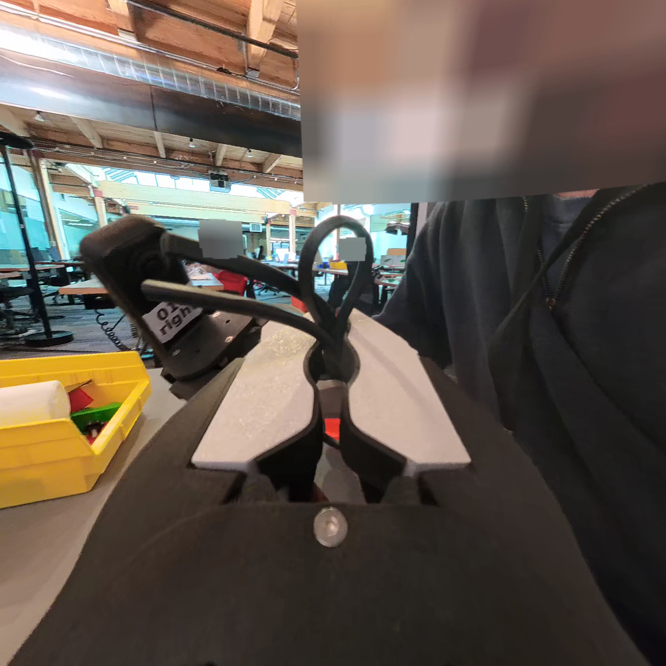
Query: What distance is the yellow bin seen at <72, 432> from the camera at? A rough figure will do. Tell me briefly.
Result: About 11 inches from the camera.
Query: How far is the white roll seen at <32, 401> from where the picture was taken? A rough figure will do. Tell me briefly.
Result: Close to 13 inches.
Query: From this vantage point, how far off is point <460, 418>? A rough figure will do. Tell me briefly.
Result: Depth: 3 inches.
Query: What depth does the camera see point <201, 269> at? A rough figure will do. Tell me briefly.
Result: 92 inches.
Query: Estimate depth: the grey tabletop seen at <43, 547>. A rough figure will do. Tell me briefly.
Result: Estimated at 10 inches.
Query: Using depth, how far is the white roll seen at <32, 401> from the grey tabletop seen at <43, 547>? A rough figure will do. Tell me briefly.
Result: Approximately 6 inches.
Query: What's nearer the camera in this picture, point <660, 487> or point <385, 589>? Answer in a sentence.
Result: Point <385, 589> is the nearer one.
